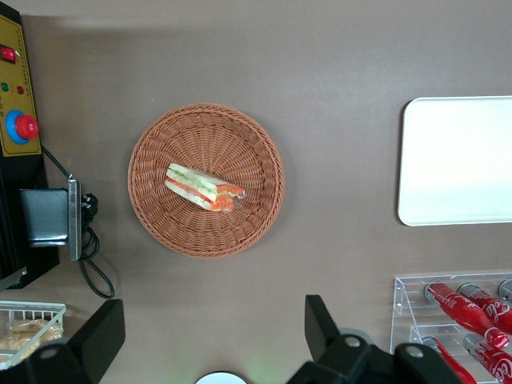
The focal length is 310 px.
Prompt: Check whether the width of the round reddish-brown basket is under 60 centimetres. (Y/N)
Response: Y

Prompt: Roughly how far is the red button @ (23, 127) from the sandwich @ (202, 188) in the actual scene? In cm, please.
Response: around 33.3 centimetres

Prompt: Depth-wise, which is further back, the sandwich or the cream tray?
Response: the cream tray

